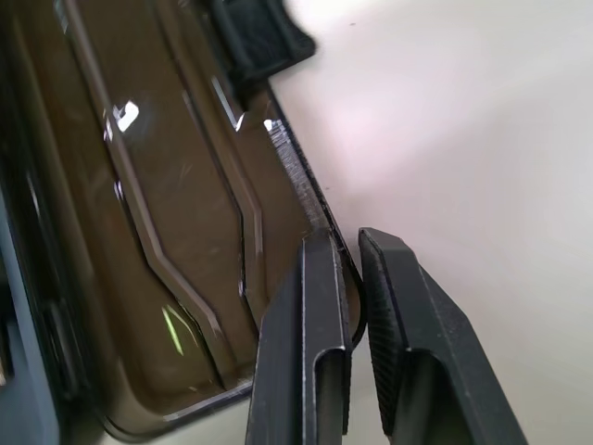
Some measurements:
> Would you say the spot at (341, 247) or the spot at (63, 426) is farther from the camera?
I'd go with the spot at (341, 247).
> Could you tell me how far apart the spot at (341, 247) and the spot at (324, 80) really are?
The distance is about 0.051m.
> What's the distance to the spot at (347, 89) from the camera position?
Depth: 0.110m.
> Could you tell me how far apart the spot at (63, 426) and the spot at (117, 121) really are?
They're about 0.077m apart.
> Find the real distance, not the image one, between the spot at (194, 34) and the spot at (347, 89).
Roughly 0.048m.
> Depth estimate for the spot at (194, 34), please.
It's about 0.105m away.
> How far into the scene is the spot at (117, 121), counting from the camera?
0.103m or so.
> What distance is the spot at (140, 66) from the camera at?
The depth is 0.106m.
